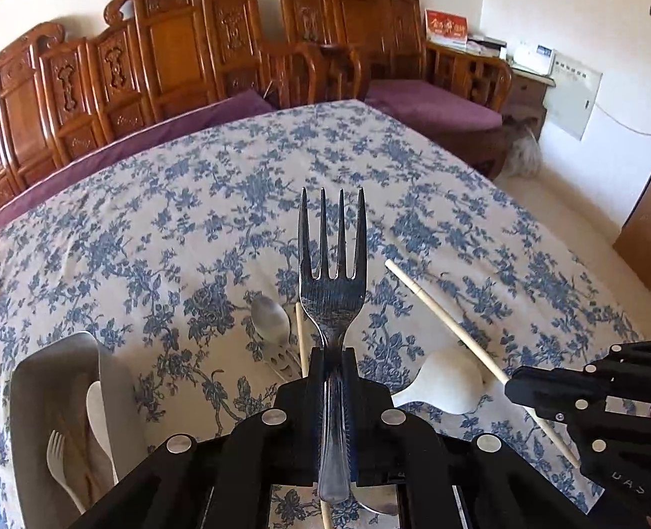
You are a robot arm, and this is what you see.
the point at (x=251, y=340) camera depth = 24.7 centimeters
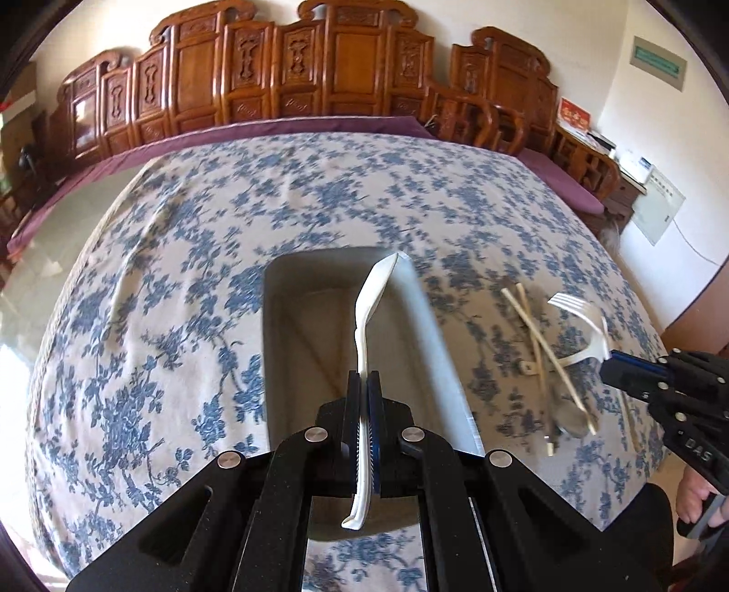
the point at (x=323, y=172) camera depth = 42.2 centimeters
